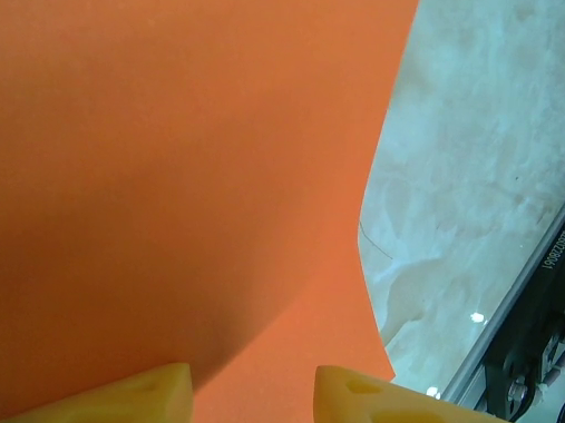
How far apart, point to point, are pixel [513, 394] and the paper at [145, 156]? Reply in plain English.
Somewhere around 26 centimeters.
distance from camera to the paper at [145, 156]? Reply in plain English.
About 7 centimeters from the camera.
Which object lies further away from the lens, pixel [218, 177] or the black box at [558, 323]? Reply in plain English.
Probably the black box at [558, 323].
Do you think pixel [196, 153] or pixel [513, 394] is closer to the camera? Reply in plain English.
The closer one is pixel [196, 153].
